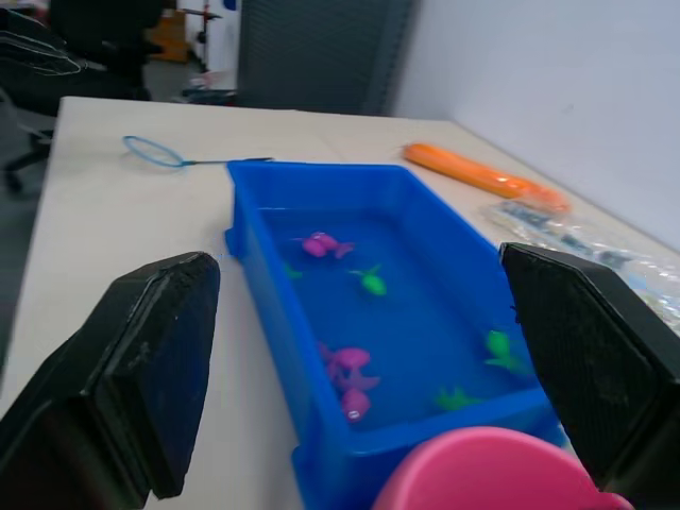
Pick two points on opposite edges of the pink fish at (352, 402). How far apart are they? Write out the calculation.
True size ≈ 1.7 cm
Edge pixels: (344, 394), (365, 415)
Size in pixels = sqrt((365 - 344)^2 + (415 - 394)^2) = 30 px
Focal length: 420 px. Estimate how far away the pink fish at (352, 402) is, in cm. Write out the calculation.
Depth = focal length * true size / size in pixels = 420 * 1.7 / 30 = 23.8 cm
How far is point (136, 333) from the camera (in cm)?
6.1
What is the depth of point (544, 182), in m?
0.78
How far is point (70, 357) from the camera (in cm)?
5.8
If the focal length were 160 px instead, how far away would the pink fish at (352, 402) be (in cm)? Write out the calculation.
Depth = focal length * true size / size in pixels = 160 * 1.7 / 30 = 9.1 cm
